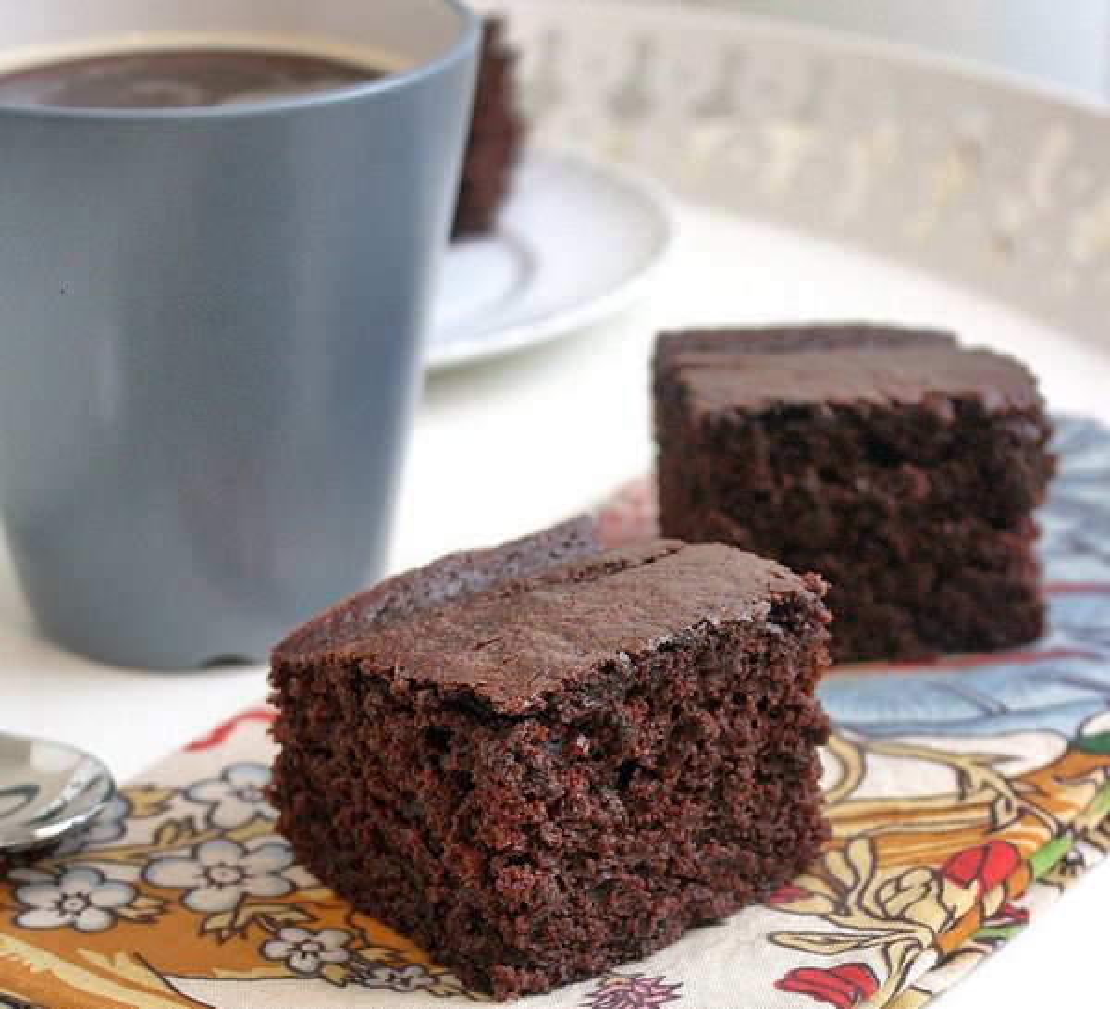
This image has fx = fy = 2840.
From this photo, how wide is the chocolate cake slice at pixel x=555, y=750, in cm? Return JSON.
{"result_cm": 5.7}
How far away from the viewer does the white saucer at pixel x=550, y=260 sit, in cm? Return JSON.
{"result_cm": 56.6}
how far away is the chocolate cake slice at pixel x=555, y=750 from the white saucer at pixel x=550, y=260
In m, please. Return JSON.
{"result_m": 0.223}
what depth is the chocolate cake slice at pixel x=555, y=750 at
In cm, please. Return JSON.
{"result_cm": 35.8}
